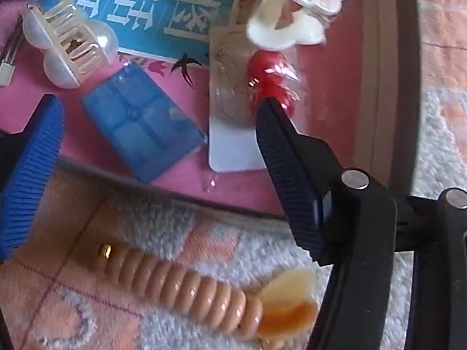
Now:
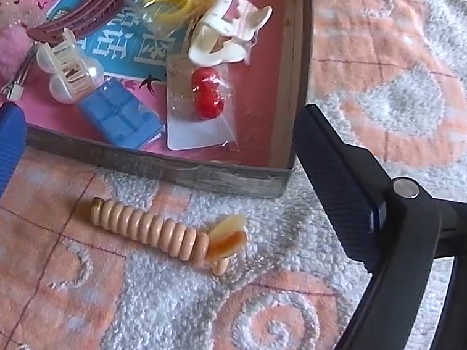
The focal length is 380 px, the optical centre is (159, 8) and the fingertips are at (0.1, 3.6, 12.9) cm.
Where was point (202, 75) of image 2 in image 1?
[264, 63]
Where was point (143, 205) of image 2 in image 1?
[170, 251]
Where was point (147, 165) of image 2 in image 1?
[176, 194]
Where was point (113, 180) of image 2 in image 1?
[129, 210]
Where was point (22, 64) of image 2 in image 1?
[11, 36]
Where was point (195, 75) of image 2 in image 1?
[253, 60]
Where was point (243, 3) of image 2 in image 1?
out of view
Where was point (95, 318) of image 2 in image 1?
out of view
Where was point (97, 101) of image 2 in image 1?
[109, 98]
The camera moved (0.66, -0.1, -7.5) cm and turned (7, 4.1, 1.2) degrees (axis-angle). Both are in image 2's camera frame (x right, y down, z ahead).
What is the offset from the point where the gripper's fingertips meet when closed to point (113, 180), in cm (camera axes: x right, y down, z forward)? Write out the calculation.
In image 1: (129, 210)
Lens distortion: noticeable, but triangulation still works here
With the camera's turn undone = (129, 210) rotated by (-7, -4.1, -1.2) degrees = (103, 277)
Parallax in y = 277 − 180 = 97 px
Pixels from centre = 277 − 8 = 269 px
Depth = (focal length × move down − pixels from centre × move ahead) ÷ parallax = (380 × (-0.1) − 269 × (-7.5)) ÷ 97 = (-38 − (-2017.5)) ÷ 97 = 1979.5 ÷ 97 = 20.4 cm
Right of the camera ≈ -2.7 cm
Down from the camera ≈ 10.0 cm
Offset = (right, down, depth) − fingertips = (-2.7, 10.0, 20.4) − (0.1, 3.6, 12.9) = (-2.8, 6.4, 7.5) cm
Between the fingers? no
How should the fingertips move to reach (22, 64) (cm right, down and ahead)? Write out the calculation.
In image 1: (11, 36)
Lens distortion: small
With the camera's turn undone = (11, 36) rotated by (-7, -4.1, -1.2) degrees = (-23, 89)
Parallax in x = -23 − 22 = -45 px
Pixels from centre = -23 − 159 = -182 px
Depth = (focal length × move right − pixels from centre × move ahead) ÷ parallax = (380 × 0.66 − (-182) × (-7.5)) ÷ (-45) = (250.8 − 1365) ÷ (-45) = -1114.2 ÷ (-45) = 24.8 cm
Right of the camera ≈ -9.4 cm
Down from the camera ≈ 3.9 cm
Offset = (right, down, depth) − fingertips = (-9.4, 3.9, 24.8) − (0.1, 3.6, 12.9) = (-9.5, 0.3, 11.9) cm
Between the fingers? no
